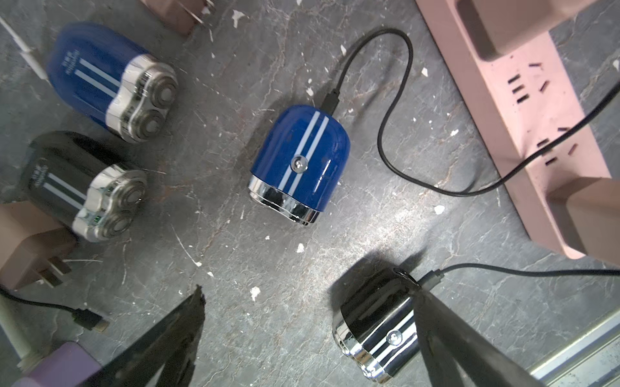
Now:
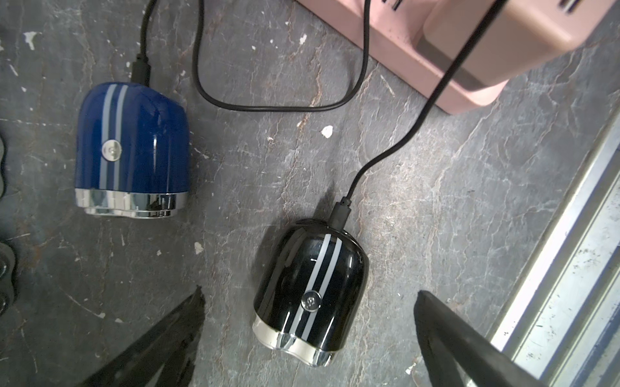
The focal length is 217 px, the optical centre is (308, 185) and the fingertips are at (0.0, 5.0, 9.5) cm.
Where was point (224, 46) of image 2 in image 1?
[392, 107]
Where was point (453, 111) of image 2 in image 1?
[535, 240]
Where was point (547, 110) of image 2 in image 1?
[596, 269]
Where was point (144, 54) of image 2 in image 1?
[339, 89]
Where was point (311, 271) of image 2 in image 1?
[403, 317]
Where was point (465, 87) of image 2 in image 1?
[567, 242]
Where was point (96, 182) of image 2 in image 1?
[277, 182]
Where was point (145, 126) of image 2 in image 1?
[328, 156]
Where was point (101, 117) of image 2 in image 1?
[302, 135]
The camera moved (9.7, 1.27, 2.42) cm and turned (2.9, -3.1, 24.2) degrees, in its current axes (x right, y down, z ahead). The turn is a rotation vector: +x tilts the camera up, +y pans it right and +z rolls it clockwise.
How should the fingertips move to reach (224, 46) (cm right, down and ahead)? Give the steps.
Same point in image 1: (392, 107)
Lens distortion: small
Corrected for the turn = (392, 107) rotated by (-2.9, 3.1, -24.2) degrees = (366, 88)
Disparity in x = 366 − 224 = 142 px
Pixels from centre = 366 − 308 = 58 px
Depth = (focal length × move right − pixels from centre × move ahead) ÷ disparity = (217 × 9.7 − 58 × 2.42) ÷ 142 = (2104.9 − 140.36) ÷ 142 = 1964.54 ÷ 142 = 13.8 cm
Right of the camera ≈ -5.4 cm
Down from the camera ≈ -8.3 cm
Offset = (right, down, depth) − fingertips = (-5.4, -8.3, 13.8) − (0.0, 5.0, 9.5) = (-5.4, -13.3, 4.3) cm
Is that point where the fingertips would close? no
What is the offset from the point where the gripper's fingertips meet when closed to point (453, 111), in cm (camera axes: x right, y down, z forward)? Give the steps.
Same point in image 1: (535, 240)
Lens distortion: small
Corrected for the turn = (535, 240) rotated by (-2.9, 3.1, -24.2) degrees = (567, 148)
Disparity in x = 567 − 453 = 114 px
Pixels from centre = 567 − 308 = 259 px
Depth = (focal length × move right − pixels from centre × move ahead) ÷ disparity = (217 × 9.7 − 259 × 2.42) ÷ 114 = (2104.9 − 626.78) ÷ 114 = 1478.12 ÷ 114 = 13.0 cm
Right of the camera ≈ 8.7 cm
Down from the camera ≈ -4.1 cm
Offset = (right, down, depth) − fingertips = (8.7, -4.1, 13.0) − (0.0, 5.0, 9.5) = (8.7, -9.1, 3.5) cm
Is that point where the fingertips would close? no
